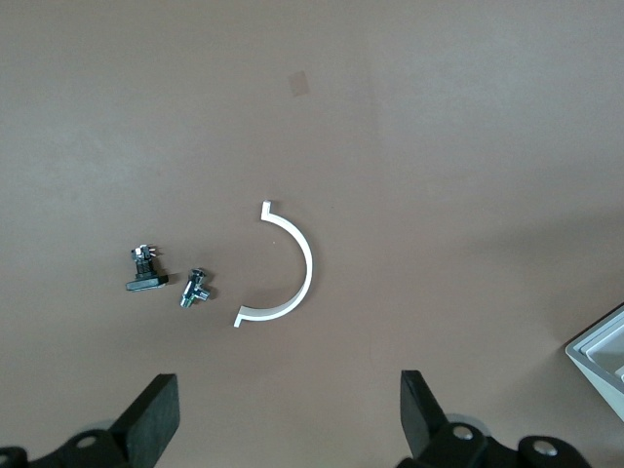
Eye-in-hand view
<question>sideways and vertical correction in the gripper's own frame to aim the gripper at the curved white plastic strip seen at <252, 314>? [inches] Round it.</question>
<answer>Go 3 inches left and 3 inches down.</answer>
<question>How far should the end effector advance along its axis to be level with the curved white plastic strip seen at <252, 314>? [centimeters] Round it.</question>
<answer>Around 39 centimeters forward.</answer>
